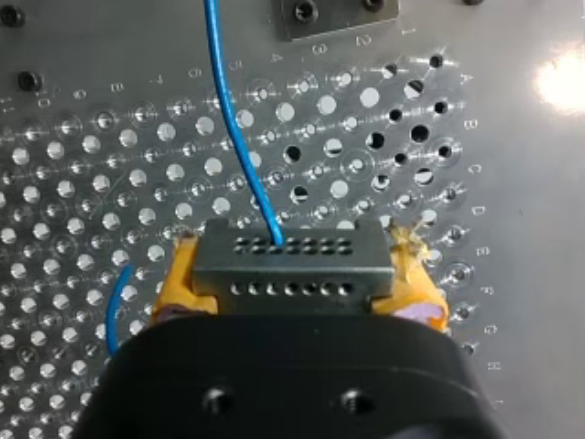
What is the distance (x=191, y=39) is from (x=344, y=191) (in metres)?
0.105

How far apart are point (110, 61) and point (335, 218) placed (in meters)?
0.136

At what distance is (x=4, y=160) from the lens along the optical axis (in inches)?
11.55

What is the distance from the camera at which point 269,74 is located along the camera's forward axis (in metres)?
0.265

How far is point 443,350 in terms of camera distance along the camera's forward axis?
83mm

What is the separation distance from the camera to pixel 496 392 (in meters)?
0.301

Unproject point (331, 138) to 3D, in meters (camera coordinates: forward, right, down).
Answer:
(0.269, 0.019, -0.040)

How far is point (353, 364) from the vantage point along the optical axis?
7.9 cm

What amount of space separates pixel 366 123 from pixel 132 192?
0.124 metres

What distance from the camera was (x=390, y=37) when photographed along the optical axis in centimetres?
25.8

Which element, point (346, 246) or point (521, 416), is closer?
point (346, 246)

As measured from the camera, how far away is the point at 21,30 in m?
0.278

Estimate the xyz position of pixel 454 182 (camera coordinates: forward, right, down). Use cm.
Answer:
(27.9, 8.2, -1.9)

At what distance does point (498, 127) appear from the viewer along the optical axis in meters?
0.270

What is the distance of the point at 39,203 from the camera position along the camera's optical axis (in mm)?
295

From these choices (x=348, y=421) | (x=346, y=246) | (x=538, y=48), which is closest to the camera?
(x=348, y=421)

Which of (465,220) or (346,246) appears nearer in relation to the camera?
(346,246)

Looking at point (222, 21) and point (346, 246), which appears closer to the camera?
point (346, 246)

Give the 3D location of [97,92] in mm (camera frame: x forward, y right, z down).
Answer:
(279, -97, -63)

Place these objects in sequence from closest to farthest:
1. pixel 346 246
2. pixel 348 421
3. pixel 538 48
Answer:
1. pixel 348 421
2. pixel 346 246
3. pixel 538 48

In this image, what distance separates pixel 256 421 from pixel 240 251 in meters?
0.055

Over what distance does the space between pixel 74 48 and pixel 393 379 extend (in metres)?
0.258

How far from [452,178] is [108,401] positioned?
0.771ft
